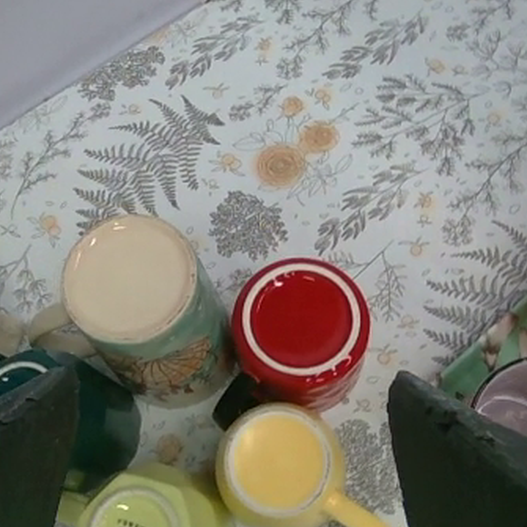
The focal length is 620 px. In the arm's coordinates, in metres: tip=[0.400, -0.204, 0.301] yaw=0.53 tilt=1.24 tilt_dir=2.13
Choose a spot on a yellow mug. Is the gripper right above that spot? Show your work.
Yellow mug: pixel (282, 461)
Going straight down, the gripper lands at: (263, 466)
Offset right in the image ≈ 0.010 m
Offset up in the image ≈ 0.003 m
Image right, in the arm's axes = (cos(yaw), sin(yaw)) = (cos(0.53), sin(0.53)) = (0.863, 0.506)
Image up, in the arm's axes = (-sin(yaw), cos(yaw)) = (-0.506, 0.863)
Move = offset right × image right + offset up × image up = 0.010 × (0.863, 0.506) + 0.003 × (-0.506, 0.863) = (0.007, 0.008) m
New position = tip + move = (0.400, -0.204) + (0.007, 0.008) = (0.407, -0.196) m
Length of the move = √(0.007² + 0.008²) = 0.011 m
Lined up (within 0.02 m)? 0.011 < 0.02, so yes
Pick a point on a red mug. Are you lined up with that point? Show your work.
Red mug: pixel (302, 318)
Going straight down, the gripper lands at: (263, 466)
Offset right in the image ≈ 0.023 m
Offset up in the image ≈ 0.086 m
Image right, in the arm's axes = (cos(yaw), sin(yaw)) = (cos(0.53), sin(0.53)) = (0.863, 0.506)
Image up, in the arm's axes = (-sin(yaw), cos(yaw)) = (-0.506, 0.863)
Move = offset right × image right + offset up × image up = 0.023 × (0.863, 0.506) + 0.086 × (-0.506, 0.863) = (-0.024, 0.086) m
New position = tip + move = (0.400, -0.204) + (-0.024, 0.086) = (0.376, -0.118) m
Length of the move = √((-0.024)² + 0.086²) = 0.089 m
Lined up (within 0.02 m)? 0.089 ≥ 0.02, so no
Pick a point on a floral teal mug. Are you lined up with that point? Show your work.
Floral teal mug: pixel (142, 302)
Going straight down, the gripper lands at: (263, 466)
Offset right in the image ≈ -0.061 m
Offset up in the image ≈ 0.078 m
Image right, in the arm's axes = (cos(yaw), sin(yaw)) = (cos(0.53), sin(0.53)) = (0.863, 0.506)
Image up, in the arm's axes = (-sin(yaw), cos(yaw)) = (-0.506, 0.863)
Move = offset right × image right + offset up × image up = -0.061 × (0.863, 0.506) + 0.078 × (-0.506, 0.863) = (-0.092, 0.036) m
New position = tip + move = (0.400, -0.204) + (-0.092, 0.036) = (0.308, -0.168) m
Length of the move = √((-0.092)² + 0.036²) = 0.099 m
Lined up (within 0.02 m)? 0.099 ≥ 0.02, so no
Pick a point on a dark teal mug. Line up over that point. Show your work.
Dark teal mug: pixel (106, 441)
Going straight down, the gripper lands at: (263, 466)
Offset right in the image ≈ -0.098 m
Offset up in the image ≈ 0.019 m
Image right, in the arm's axes = (cos(yaw), sin(yaw)) = (cos(0.53), sin(0.53)) = (0.863, 0.506)
Image up, in the arm's axes = (-sin(yaw), cos(yaw)) = (-0.506, 0.863)
Move = offset right × image right + offset up × image up = -0.098 × (0.863, 0.506) + 0.019 × (-0.506, 0.863) = (-0.094, -0.033) m
New position = tip + move = (0.400, -0.204) + (-0.094, -0.033) = (0.306, -0.237) m
Length of the move = √((-0.094)² + (-0.033)²) = 0.100 m
Lined up before the move (within 0.02 m)? 0.100 ≥ 0.02, so no
